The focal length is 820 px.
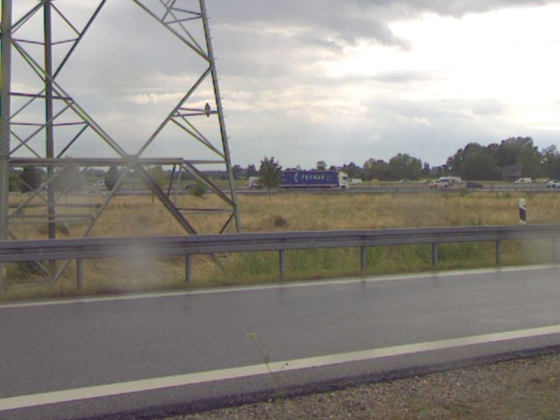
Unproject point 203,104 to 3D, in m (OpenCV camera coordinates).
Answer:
(-2.57, -3.38, 26.94)

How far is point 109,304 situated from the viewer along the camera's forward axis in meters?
12.2

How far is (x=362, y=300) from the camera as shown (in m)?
11.0

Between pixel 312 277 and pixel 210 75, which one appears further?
pixel 210 75

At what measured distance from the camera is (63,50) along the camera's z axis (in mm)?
31128

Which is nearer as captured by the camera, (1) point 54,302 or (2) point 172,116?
(1) point 54,302

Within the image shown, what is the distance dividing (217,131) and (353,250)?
30.2 feet

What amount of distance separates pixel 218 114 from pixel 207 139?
39.0 inches

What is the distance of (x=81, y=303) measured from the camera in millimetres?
11982

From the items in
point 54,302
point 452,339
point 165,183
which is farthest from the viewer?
point 165,183

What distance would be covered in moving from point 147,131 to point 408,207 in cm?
3710

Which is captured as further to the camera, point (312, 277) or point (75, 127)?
point (75, 127)

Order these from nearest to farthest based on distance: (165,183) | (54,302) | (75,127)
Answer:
(54,302)
(165,183)
(75,127)

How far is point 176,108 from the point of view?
2557cm

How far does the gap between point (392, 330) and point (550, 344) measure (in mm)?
1420

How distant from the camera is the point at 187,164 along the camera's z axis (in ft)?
93.9

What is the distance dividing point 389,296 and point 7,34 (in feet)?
44.8

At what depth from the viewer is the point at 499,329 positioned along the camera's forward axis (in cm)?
848

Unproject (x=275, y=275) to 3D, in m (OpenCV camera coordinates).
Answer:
(-0.12, 1.08, 14.32)

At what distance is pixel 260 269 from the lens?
1517cm

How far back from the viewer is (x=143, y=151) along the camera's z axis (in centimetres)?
2485

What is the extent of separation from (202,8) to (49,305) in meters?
17.3

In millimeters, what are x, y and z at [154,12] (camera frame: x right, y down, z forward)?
(-4435, -6693, 28344)
